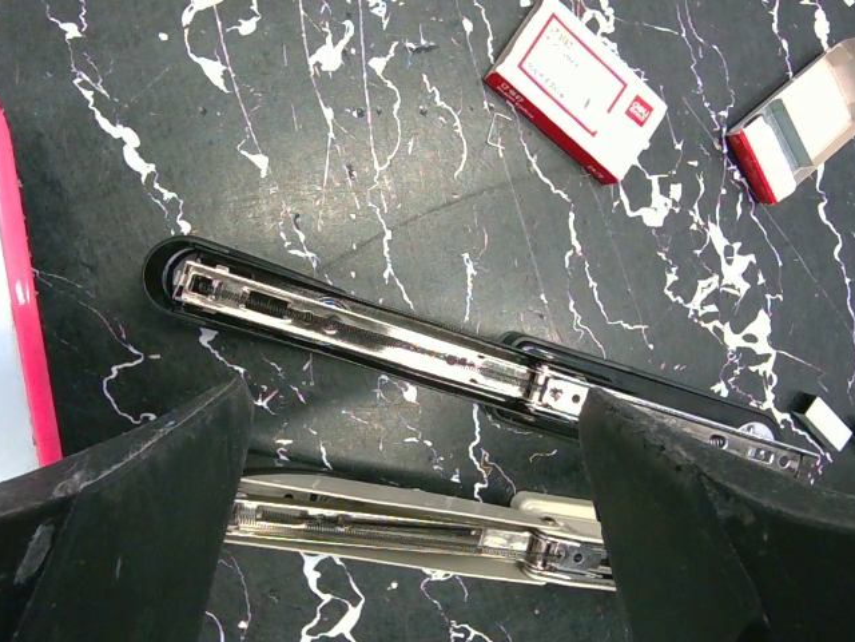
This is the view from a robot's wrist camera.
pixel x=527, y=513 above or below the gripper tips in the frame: below
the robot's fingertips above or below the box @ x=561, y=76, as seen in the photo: below
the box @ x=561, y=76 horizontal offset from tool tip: 58 millimeters to the right
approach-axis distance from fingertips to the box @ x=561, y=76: 136 millimeters
